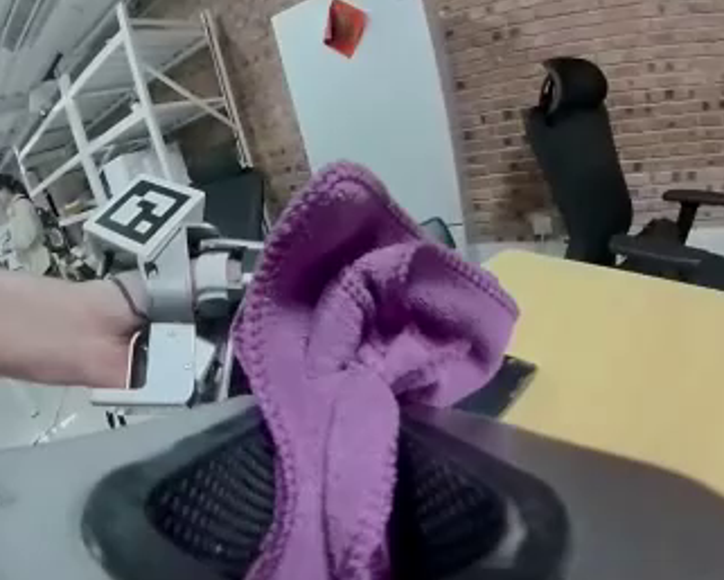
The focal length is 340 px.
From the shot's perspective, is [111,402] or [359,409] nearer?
[359,409]

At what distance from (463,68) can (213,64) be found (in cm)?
149.8

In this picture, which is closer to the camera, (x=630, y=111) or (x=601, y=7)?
(x=601, y=7)

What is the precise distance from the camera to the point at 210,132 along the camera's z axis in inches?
77.43

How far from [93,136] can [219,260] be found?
374.8 centimetres

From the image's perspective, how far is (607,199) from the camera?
98.5 cm

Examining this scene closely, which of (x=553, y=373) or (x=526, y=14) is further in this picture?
(x=526, y=14)

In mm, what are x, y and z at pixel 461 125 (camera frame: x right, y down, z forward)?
(466, -735, 1419)

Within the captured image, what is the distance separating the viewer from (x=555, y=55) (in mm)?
1111

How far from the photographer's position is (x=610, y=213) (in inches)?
39.04

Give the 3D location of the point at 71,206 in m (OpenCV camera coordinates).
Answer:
(-2.791, -0.723, 2.540)

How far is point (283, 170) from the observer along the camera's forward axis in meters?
1.910

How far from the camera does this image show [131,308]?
18.2cm

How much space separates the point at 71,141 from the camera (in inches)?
112.42

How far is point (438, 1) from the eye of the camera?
3.788 ft

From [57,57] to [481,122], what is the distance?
10.125ft

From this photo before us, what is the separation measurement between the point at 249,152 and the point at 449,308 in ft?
6.999

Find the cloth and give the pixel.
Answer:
[362,321]
